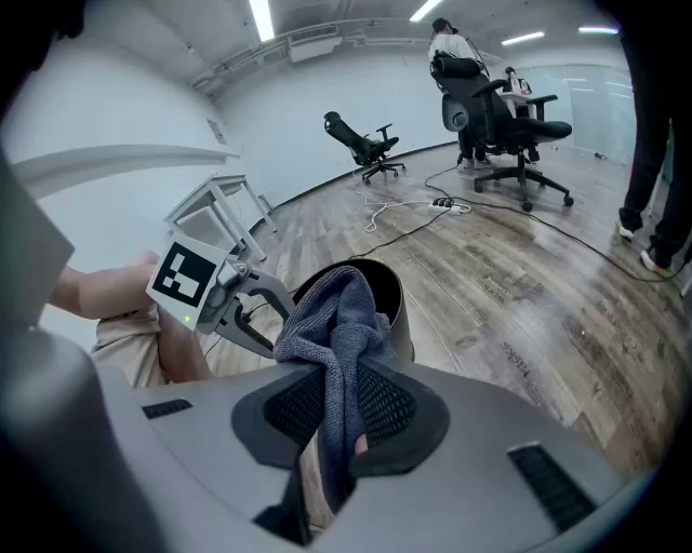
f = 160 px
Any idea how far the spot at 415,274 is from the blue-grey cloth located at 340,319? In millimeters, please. 553 millimeters
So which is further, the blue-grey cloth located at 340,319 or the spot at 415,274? the spot at 415,274
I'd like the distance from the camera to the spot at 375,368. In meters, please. 0.082 meters
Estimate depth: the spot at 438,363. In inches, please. 13.5 inches
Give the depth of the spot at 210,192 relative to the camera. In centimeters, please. 98.7 centimeters
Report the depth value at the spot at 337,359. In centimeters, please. 9.7 centimeters
